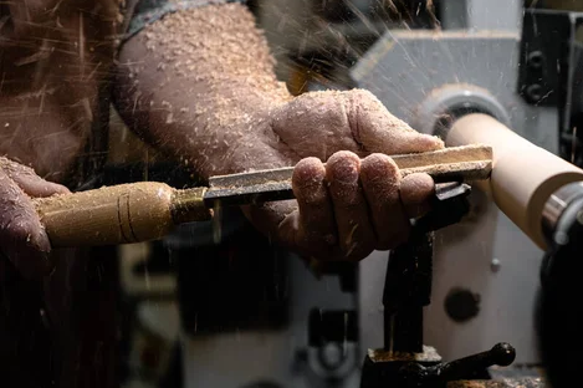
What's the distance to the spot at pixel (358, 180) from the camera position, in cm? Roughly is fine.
about 73 centimetres
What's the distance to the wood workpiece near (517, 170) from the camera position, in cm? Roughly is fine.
about 68 centimetres
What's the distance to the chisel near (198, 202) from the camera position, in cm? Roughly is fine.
about 72 centimetres
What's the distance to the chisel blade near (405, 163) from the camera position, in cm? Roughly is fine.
about 73 centimetres
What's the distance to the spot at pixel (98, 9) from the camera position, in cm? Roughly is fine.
about 94 centimetres
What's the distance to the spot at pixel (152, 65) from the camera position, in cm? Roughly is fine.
about 94 centimetres
